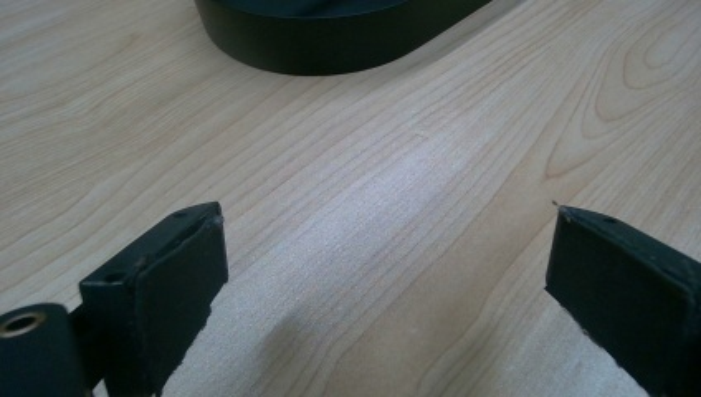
Question: For this image, determine the depth of the spot at pixel (x=589, y=85). Roughly is fine.
Answer: 174 mm.

Question: What distance is the spot at pixel (x=346, y=191) from the camera at? Roughly is fine.
Answer: 145 mm.

Question: Distance, the spot at pixel (x=473, y=265) to the spot at pixel (x=470, y=311)? Roughly is fine.
Answer: 17 mm.

Question: From the camera's point of view, is the spot at pixel (x=470, y=311) more than 80 mm away? (yes/no)
Answer: Yes.

Question: Of the two, the spot at pixel (x=55, y=146) and the spot at pixel (x=473, y=265), which is closest to the camera?
Answer: The spot at pixel (x=473, y=265).

